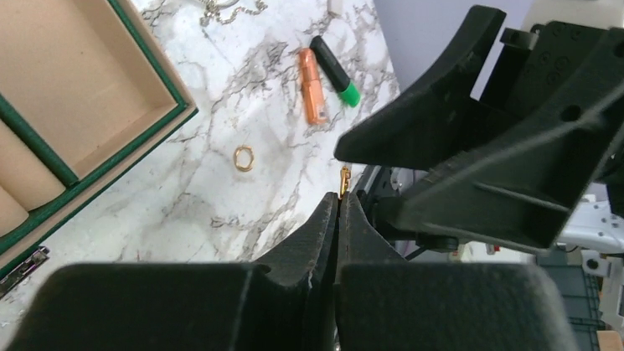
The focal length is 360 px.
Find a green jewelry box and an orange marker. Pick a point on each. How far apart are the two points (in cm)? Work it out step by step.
Green jewelry box: at (97, 101), depth ≈ 17.5 cm
Orange marker: at (314, 101), depth ≈ 40.1 cm
Gap in the image plane ≈ 8.5 cm
Depth gap = 40.1 - 17.5 = 22.6 cm
Straight-line distance = sqrt(gap in the image plane^2 + depth gap^2) = sqrt(8.5^2 + 22.6^2) = 24.1 cm
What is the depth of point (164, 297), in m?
0.032
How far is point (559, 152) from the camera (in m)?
0.158
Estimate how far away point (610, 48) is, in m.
0.147
